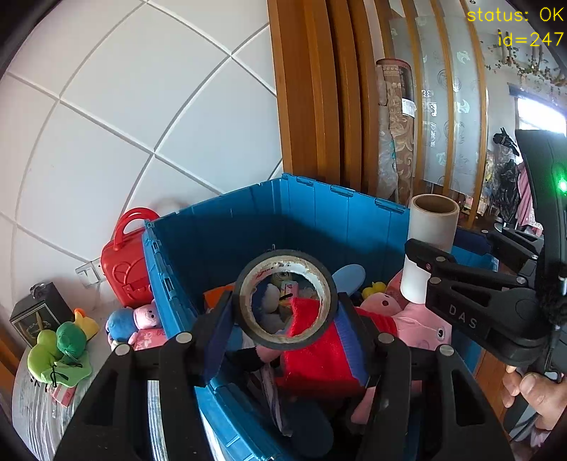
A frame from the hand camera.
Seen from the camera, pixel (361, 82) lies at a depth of 71.4 cm.
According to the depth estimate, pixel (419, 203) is 15.6 cm from the camera.
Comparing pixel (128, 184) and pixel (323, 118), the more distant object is pixel (323, 118).
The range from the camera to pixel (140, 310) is 46.5 cm.
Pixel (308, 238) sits 59.5 cm from the camera.
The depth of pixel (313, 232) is 57.0 cm.
